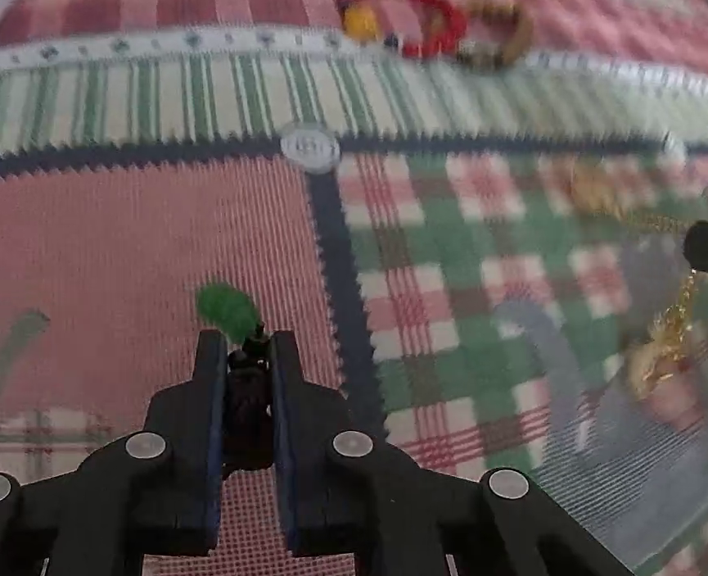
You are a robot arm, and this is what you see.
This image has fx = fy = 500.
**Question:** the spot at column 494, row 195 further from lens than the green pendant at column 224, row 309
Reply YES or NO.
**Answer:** YES

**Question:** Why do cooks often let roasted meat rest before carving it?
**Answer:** Resting helps the meat hold on to more of its juices when it's cut.

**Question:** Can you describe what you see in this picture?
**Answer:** My dark gripper is over a patchwork-style cloth of checks and stripes, with a small green item at its fingertips, a gold-coloured chain-like item to the right and a few colourful items, including a red ring-shaped one, at the top.

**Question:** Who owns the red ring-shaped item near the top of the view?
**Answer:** I can't tell who owns it from a photo.

